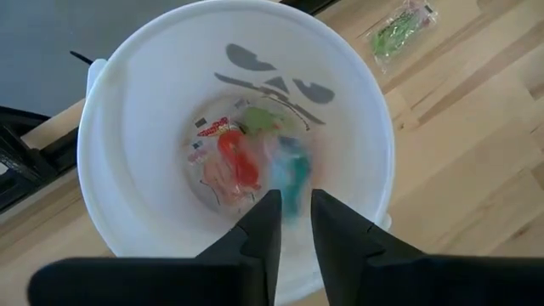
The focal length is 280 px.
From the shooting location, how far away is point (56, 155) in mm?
213

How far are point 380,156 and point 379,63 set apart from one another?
15.2cm

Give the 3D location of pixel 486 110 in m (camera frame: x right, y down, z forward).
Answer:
(0.204, -0.043, 0.261)

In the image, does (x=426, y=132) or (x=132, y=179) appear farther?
(x=426, y=132)

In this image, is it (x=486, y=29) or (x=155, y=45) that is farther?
(x=486, y=29)

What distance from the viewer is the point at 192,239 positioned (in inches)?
6.57

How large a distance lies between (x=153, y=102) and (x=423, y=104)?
0.762 feet

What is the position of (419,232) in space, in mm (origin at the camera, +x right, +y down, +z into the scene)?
(134, 71, 252)

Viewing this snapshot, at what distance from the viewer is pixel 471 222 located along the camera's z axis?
256 millimetres

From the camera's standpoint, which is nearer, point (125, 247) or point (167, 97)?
point (125, 247)

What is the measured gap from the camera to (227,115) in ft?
0.743

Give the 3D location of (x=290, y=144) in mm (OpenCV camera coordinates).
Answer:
(13, -9, 217)

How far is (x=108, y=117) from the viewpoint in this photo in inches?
5.26

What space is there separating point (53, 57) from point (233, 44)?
3.942 ft

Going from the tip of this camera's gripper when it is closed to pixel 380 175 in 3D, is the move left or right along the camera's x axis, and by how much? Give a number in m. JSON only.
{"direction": "right", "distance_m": 0.042}

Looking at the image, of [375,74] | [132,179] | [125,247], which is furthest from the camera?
[375,74]

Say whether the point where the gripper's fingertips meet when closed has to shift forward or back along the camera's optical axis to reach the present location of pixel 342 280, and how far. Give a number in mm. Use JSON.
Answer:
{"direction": "back", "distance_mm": 37}

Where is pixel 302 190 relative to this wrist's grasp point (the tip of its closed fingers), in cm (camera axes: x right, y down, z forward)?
(1.2, 0.9, 10.5)

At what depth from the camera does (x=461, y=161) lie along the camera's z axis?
257mm

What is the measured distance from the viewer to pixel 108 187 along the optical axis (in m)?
0.133

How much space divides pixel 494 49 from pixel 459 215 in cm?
16.4

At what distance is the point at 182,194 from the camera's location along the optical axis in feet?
0.673

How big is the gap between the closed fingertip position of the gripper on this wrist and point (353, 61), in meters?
0.075

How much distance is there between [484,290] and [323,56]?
0.434 ft

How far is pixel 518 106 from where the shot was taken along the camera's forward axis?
10.38 inches

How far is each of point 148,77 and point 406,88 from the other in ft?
0.725

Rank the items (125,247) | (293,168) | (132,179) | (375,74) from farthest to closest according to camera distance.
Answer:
(375,74) → (293,168) → (132,179) → (125,247)
